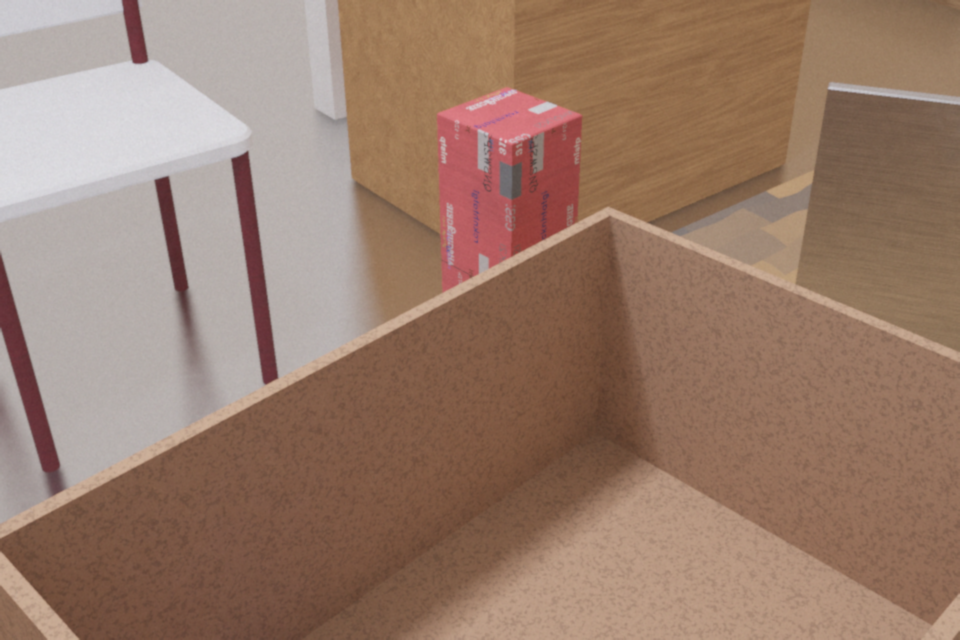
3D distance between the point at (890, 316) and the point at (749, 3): 1639 mm.
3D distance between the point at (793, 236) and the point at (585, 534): 434 mm.
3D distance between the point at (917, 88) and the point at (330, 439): 2842 mm.
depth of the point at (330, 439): 562 mm.
